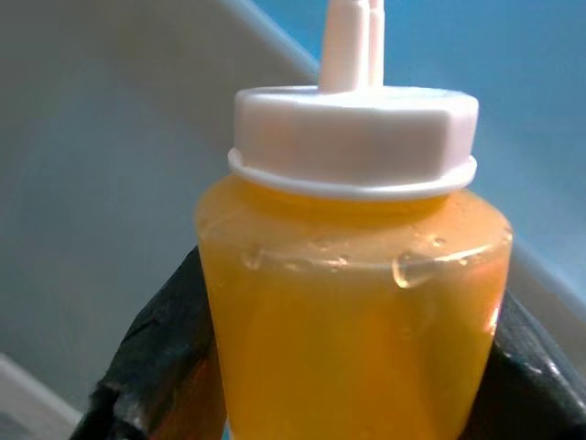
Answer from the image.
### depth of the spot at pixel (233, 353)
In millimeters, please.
About 61 millimeters from the camera.

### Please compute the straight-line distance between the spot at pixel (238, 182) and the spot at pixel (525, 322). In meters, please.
I get 0.055 meters.

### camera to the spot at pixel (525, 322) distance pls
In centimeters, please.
About 6.2 centimeters from the camera.

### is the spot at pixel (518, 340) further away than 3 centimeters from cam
Yep.

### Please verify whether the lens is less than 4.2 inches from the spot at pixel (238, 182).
Yep.

